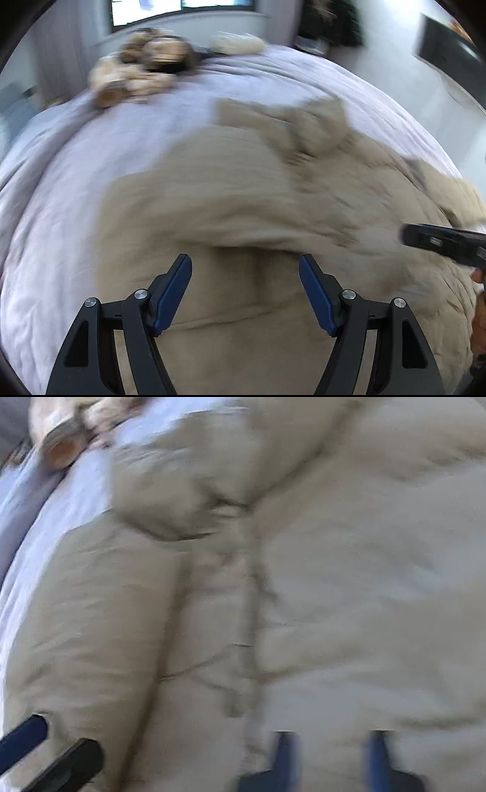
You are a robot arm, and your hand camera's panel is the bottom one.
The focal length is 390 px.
Give me the depth of the puffy jacket at (463, 607).
A: 14 cm B: 24 cm C: 40 cm D: 8 cm
A
From this vantage point, how far off is the spot at pixel (481, 604)?
A: 13 cm B: 9 cm
A
What's the depth of the spot at pixel (19, 567) in this frame?
A: 115 cm B: 64 cm
B
For my depth test, please say which of the spot at pixel (171, 502) and the spot at pixel (76, 473) is the farther object.
A: the spot at pixel (76, 473) B: the spot at pixel (171, 502)
A
